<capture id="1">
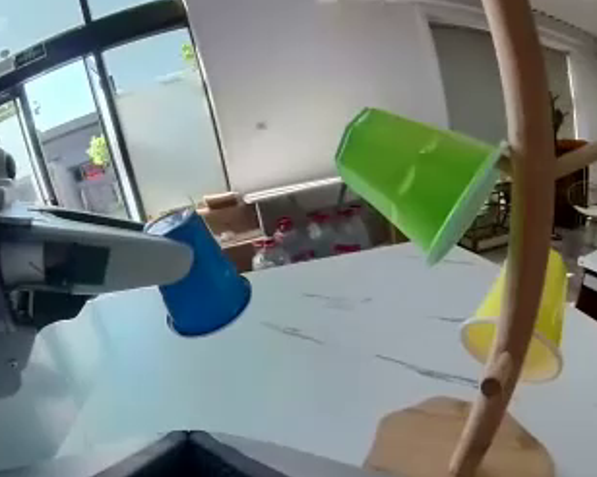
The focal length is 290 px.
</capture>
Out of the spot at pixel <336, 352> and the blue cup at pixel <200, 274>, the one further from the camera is the spot at pixel <336, 352>.
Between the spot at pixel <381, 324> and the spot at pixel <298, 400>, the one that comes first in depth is the spot at pixel <298, 400>.
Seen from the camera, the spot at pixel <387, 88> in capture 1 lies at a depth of 9.9 feet.
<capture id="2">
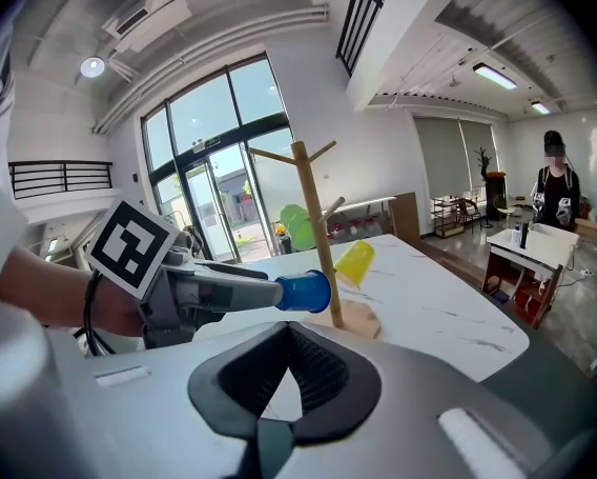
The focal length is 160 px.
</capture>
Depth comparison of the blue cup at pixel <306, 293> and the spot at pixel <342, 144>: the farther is the spot at pixel <342, 144>.
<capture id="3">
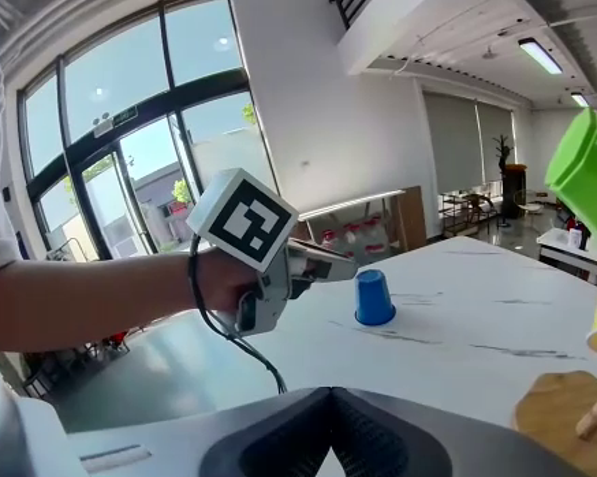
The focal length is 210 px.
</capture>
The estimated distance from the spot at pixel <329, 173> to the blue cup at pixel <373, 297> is 8.5 feet.
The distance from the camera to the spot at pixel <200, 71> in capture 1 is 8.3 feet.
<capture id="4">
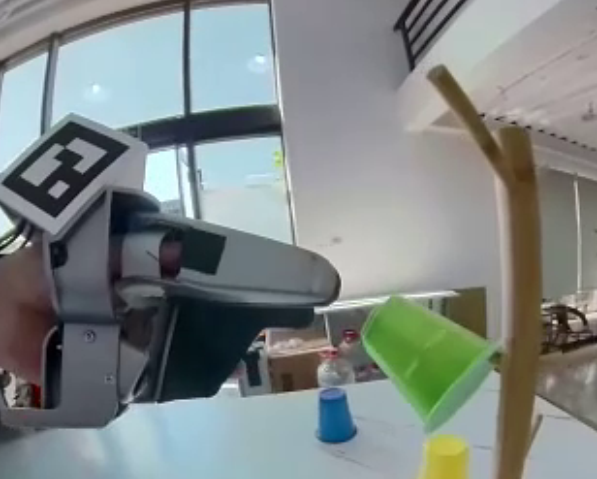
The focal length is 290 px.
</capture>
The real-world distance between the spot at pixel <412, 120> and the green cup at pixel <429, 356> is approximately 10.4 feet.
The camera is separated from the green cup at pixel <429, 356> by 0.5 feet.
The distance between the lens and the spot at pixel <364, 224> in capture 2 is 7.8 feet.
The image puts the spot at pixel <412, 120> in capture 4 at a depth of 9.5 feet.
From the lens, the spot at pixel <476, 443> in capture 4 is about 1.0 feet away.
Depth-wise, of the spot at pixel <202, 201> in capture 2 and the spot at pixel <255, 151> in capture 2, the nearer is the spot at pixel <255, 151> in capture 2.
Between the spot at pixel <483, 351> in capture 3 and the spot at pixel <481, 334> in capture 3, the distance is 0.1 feet.
